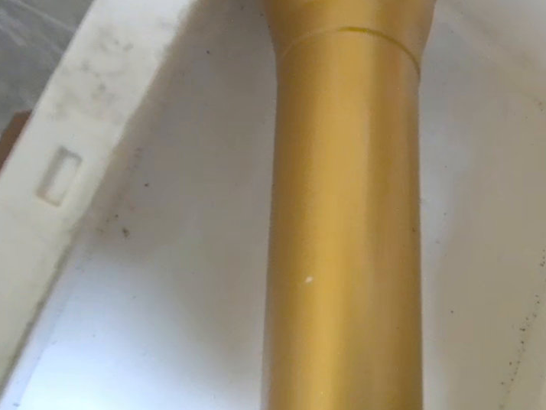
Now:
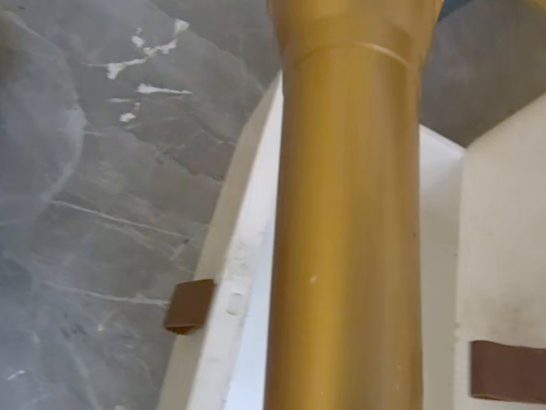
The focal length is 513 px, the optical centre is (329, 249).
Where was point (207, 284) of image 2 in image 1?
[20, 118]
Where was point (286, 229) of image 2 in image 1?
moved
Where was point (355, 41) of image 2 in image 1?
moved
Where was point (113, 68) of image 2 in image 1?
out of view
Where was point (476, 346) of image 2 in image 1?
out of view
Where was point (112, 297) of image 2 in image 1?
out of view
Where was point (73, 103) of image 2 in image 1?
out of view
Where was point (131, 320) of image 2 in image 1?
out of view
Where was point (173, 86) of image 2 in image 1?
out of view
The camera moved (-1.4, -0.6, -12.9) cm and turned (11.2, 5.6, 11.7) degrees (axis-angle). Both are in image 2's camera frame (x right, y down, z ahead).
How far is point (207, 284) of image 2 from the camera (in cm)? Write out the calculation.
Match in image 1: (20, 118)
Lens distortion: small, but non-square pixels can throw off triangulation
Depth ≈ 21.7 cm
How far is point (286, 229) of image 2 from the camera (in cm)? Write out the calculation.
Match in image 1: it moved, so can't triangulate
Depth ≈ 9.2 cm
